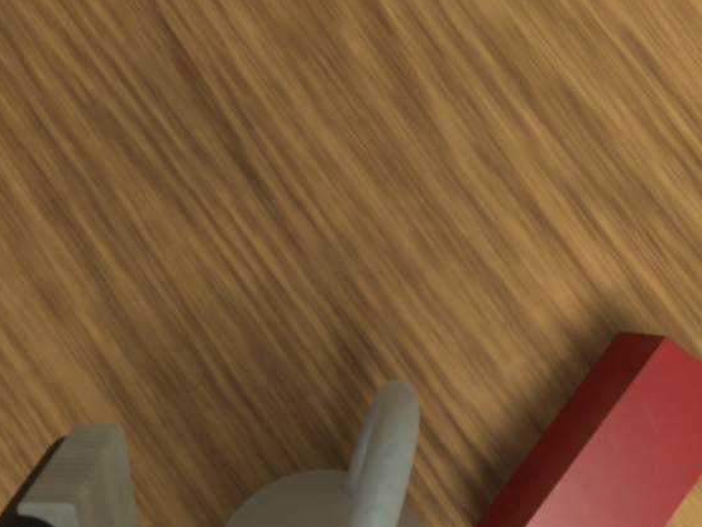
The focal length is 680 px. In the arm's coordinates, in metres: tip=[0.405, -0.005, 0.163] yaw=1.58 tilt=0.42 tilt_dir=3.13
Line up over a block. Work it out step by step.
Block: pixel (614, 459)
Spot straight below the gripper: (403, 390)
Error right in the picture ≈ 0.053 m
Error up in the picture ≈ -0.014 m
Picture right, in the arm's axes = (cos(yaw), sin(yaw)) = (cos(1.58), sin(1.58)) = (-0.009, 1.000)
Picture up, in the arm's axes = (-sin(yaw), cos(yaw)) = (-1.000, -0.009)
Move = error right × picture right + error up × picture up = 0.053 × (-0.009, 1.000) + (-0.014) × (-1.000, -0.009) = (0.014, 0.053) m
New position = tip + move = (0.405, -0.005) + (0.014, 0.053) = (0.419, 0.048) m
Length of the move = √(0.014² + 0.053²) = 0.055 m
Lined up before the move (within 0.02 m)? 0.055 ≥ 0.02, so no
